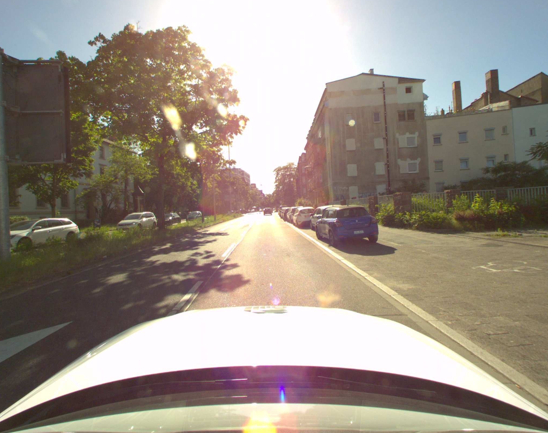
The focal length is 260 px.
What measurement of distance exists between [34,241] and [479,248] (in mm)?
13624

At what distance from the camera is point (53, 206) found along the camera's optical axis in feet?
71.8

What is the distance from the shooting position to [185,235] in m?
14.9

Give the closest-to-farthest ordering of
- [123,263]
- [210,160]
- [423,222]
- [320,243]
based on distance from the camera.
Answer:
[123,263] < [320,243] < [423,222] < [210,160]

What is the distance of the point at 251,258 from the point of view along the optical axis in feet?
25.7

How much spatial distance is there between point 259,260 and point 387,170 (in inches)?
1377

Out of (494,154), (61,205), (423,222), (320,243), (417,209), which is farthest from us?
(494,154)

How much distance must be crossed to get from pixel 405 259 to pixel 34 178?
25431 millimetres

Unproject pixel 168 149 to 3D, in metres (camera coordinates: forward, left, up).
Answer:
(14.84, 6.17, 3.87)

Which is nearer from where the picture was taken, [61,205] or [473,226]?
[473,226]

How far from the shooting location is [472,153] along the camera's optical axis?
119 ft

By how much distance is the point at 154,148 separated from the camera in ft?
45.8

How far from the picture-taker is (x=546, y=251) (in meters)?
6.69

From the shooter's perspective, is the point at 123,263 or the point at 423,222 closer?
the point at 123,263

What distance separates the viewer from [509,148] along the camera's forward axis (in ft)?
116

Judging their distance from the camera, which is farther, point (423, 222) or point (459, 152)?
point (459, 152)

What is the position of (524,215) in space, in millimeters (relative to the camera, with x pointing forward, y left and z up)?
(11177, -10152, 63)

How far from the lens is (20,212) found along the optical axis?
89.7 feet

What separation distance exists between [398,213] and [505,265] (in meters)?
8.64

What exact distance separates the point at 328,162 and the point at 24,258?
3765cm

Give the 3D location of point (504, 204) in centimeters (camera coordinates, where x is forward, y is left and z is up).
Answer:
(1162, -976, 50)

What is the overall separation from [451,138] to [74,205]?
52.7 metres

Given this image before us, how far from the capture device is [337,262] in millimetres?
7241
